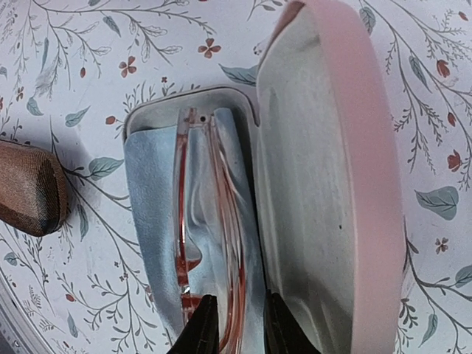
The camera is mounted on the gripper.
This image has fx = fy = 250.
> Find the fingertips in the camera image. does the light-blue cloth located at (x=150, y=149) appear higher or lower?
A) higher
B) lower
A
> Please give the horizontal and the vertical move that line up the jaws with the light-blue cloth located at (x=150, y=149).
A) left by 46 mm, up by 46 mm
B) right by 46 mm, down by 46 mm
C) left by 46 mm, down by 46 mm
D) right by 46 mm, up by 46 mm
A
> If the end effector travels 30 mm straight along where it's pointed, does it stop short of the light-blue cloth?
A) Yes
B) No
A
